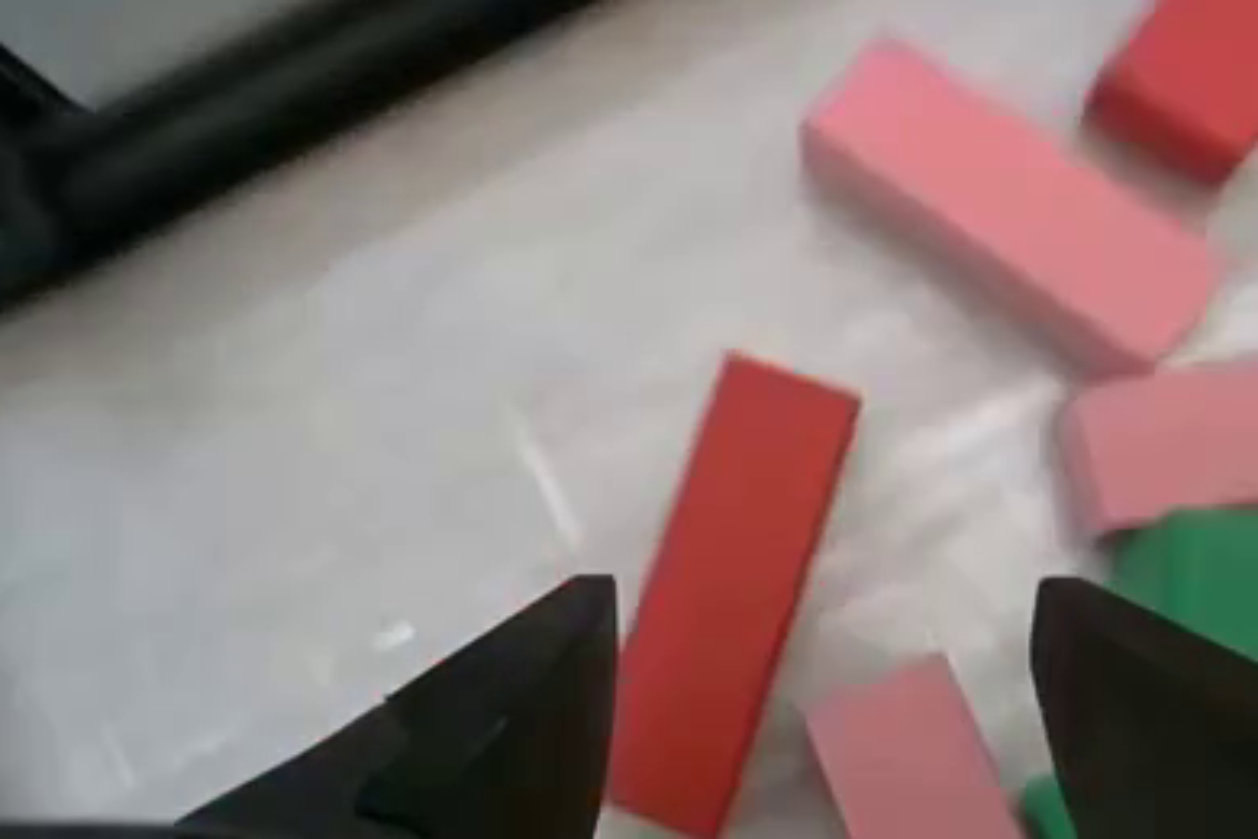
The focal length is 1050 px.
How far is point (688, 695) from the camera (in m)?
0.162
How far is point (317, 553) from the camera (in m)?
0.185
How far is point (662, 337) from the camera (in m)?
0.190
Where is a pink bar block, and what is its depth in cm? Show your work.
Position in the image: (930, 153)
Edges: (834, 92), (1185, 333)
Size in the image = √((1185 - 834)² + (333 - 92)²) = 426 px
Actual size ≈ 7.1 cm
Distance from the camera = focal length · actual size / size in the image = 1050 · 7.1 / 426 = 17.5 cm
